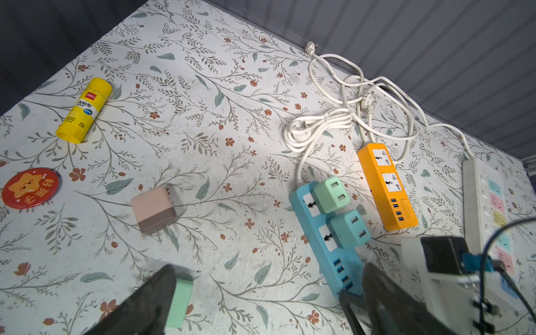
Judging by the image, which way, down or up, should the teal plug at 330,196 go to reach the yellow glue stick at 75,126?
up
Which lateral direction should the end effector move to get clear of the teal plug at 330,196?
left
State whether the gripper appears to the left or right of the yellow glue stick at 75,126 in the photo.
right
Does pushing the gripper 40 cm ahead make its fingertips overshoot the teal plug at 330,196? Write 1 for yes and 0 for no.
1
